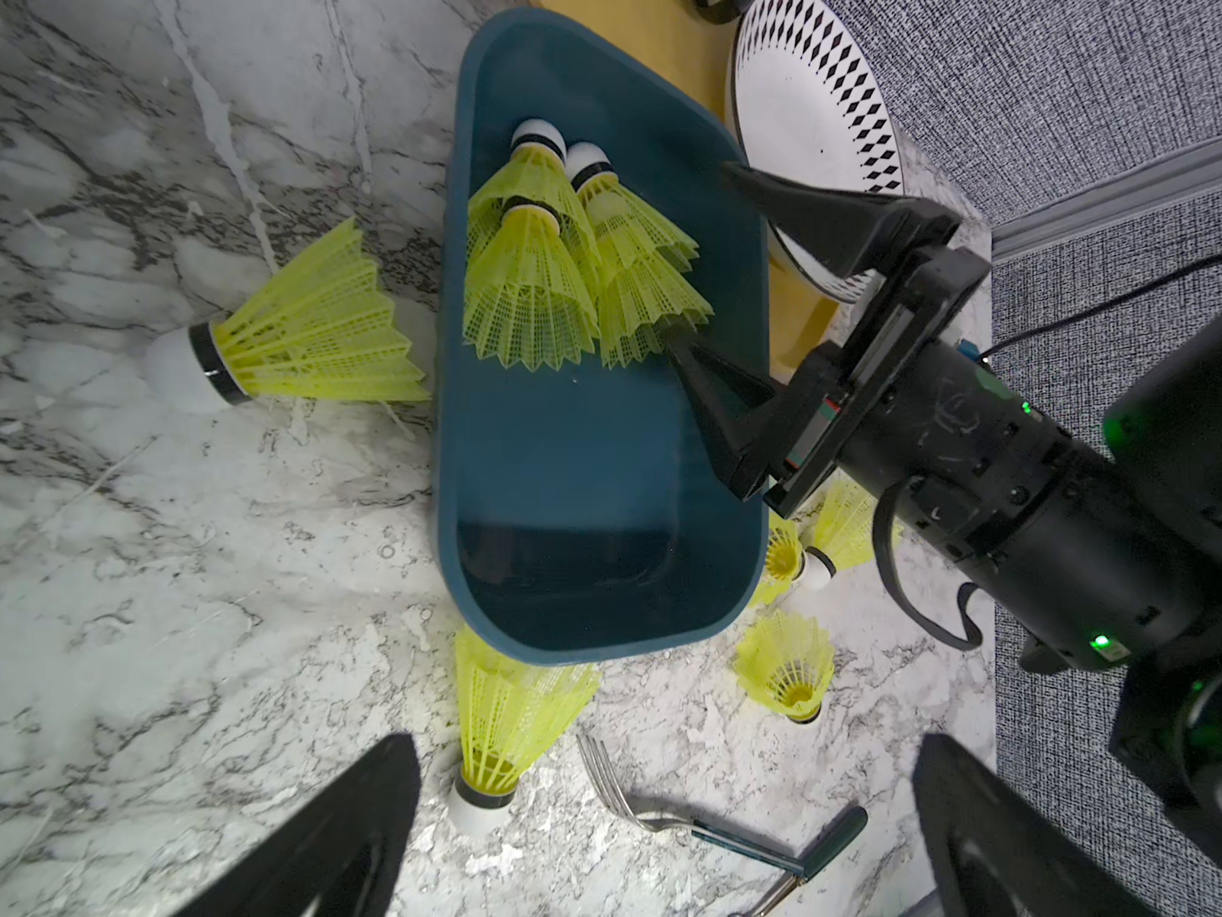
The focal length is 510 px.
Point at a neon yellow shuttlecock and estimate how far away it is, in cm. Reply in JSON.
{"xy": [787, 654], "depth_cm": 33.1}
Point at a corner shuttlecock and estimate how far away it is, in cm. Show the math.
Location: (644, 250)
Edges: (596, 255), (690, 237)
Span in pixels = √((690 − 596)² + (255 − 237)²) = 96 px
Actual span ≈ 4.9 cm
Depth = focal length × actual span / span in pixels = 510 × 4.9 / 96 = 26.0 cm
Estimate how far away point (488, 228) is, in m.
0.209
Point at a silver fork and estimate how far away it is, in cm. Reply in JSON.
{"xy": [593, 753], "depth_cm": 26.5}
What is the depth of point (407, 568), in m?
0.220
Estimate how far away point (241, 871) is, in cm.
6.3
